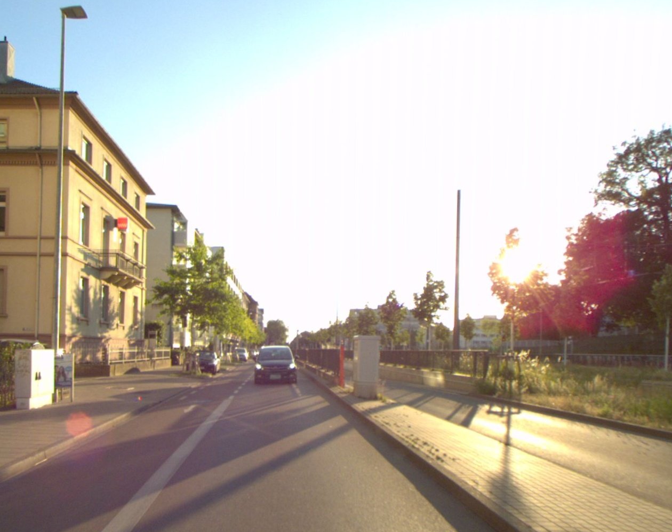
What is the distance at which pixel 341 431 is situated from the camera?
29.8 ft

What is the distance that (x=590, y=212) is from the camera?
66022 mm

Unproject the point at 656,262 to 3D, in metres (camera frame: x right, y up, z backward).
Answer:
(34.92, -0.32, -60.80)

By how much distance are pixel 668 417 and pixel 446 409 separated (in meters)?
4.88

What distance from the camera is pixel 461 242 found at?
27.3 meters

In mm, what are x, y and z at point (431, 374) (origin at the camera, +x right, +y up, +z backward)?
(4357, -5205, -23399)

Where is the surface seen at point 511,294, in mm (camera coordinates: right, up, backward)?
(6502, -1239, -19760)

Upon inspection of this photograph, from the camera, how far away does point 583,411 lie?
12.4 meters

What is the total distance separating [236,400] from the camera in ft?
46.1

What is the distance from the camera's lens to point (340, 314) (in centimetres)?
6987

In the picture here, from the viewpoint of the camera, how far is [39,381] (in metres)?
10.1

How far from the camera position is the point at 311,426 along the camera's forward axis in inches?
374

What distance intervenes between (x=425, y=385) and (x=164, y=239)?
27345 mm

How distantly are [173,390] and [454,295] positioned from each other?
15.9m

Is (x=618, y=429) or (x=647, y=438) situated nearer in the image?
(x=647, y=438)

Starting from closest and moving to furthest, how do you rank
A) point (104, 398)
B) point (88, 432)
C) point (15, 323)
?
point (88, 432), point (104, 398), point (15, 323)

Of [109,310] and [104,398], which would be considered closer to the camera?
[104,398]

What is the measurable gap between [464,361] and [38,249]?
748 inches

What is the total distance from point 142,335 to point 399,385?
59.2ft

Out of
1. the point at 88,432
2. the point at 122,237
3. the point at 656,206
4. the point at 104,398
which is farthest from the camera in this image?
the point at 656,206

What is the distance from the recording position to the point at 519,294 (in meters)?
20.0

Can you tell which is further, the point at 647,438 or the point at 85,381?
the point at 85,381

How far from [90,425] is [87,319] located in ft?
50.5
